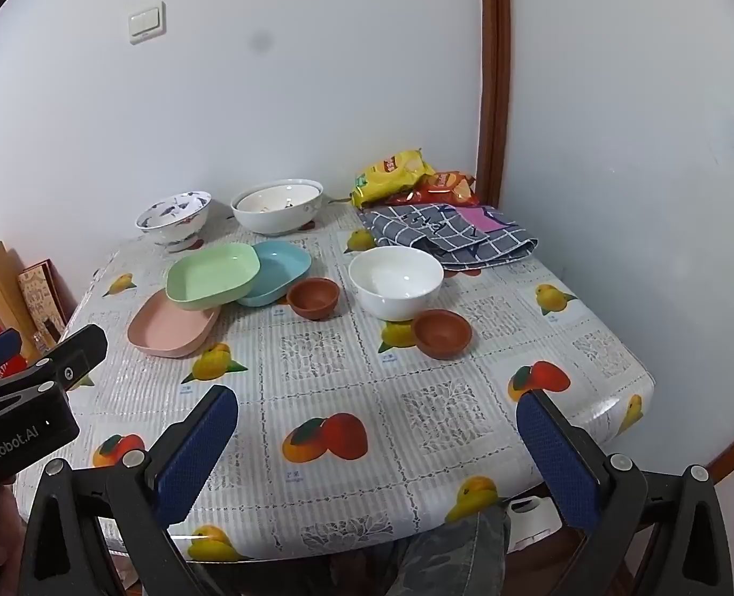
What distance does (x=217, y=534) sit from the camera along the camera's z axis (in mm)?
216

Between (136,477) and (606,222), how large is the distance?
67.4 cm

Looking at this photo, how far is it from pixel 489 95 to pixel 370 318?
0.65 m

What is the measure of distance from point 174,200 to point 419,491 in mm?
758

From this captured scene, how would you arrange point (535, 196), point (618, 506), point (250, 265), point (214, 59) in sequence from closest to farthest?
point (618, 506) < point (250, 265) < point (214, 59) < point (535, 196)

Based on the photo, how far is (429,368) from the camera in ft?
1.20

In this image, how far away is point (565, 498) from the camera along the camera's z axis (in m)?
0.07

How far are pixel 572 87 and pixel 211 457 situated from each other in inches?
29.06

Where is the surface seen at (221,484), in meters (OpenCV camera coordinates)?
(-0.141, 0.177, 0.256)

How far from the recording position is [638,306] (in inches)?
16.98

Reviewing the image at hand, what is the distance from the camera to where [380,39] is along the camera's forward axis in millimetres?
574

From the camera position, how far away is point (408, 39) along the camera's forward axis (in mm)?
583

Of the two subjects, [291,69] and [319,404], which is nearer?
[319,404]

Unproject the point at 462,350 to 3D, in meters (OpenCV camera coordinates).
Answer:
(0.107, 0.059, 0.356)

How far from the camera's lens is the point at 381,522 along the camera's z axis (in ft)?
0.78

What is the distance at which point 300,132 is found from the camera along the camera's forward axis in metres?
0.67

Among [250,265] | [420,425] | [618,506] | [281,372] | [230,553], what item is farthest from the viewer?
[250,265]

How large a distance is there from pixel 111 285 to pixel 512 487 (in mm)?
740

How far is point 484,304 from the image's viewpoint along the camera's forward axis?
45.0 cm

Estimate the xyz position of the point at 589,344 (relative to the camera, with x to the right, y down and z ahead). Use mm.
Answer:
(304, 64, 375)

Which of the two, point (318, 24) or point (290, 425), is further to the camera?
point (318, 24)

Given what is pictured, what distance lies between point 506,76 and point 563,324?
622 mm

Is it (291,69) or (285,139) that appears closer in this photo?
(291,69)
